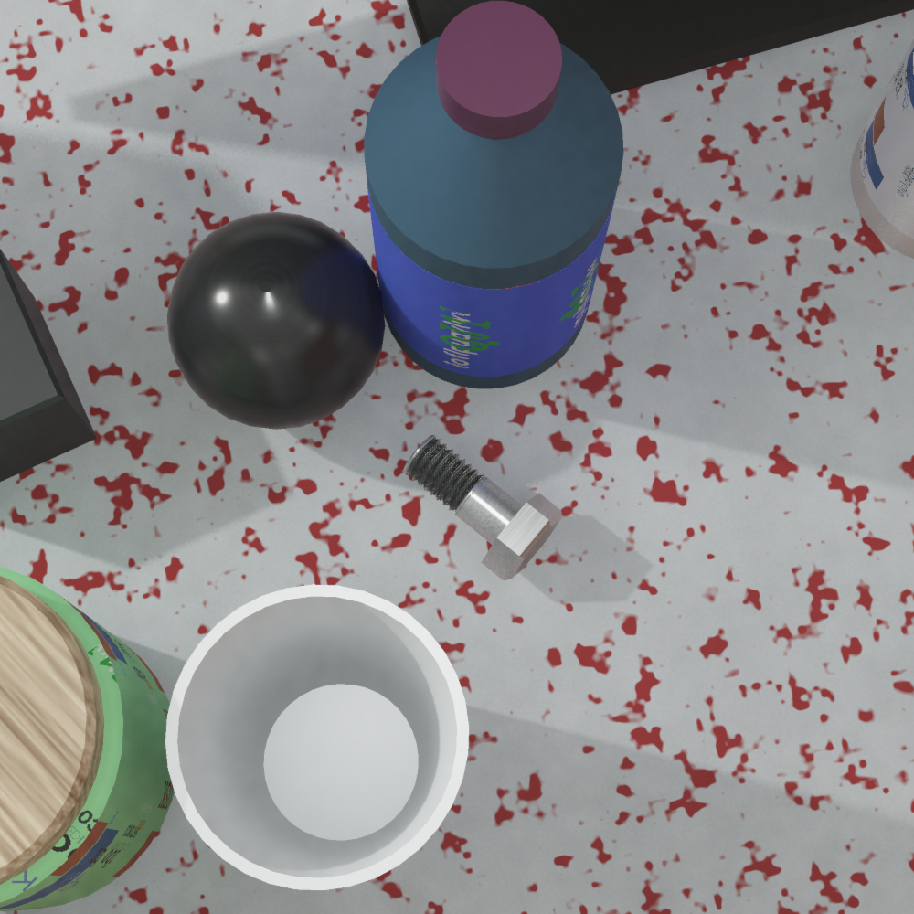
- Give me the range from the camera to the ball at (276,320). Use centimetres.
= 53.2
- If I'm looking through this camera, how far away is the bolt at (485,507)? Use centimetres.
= 56.5
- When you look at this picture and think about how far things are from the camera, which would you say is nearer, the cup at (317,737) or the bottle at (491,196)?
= bottle
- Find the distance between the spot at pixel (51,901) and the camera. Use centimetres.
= 52.0
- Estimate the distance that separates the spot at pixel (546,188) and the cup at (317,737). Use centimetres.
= 19.6
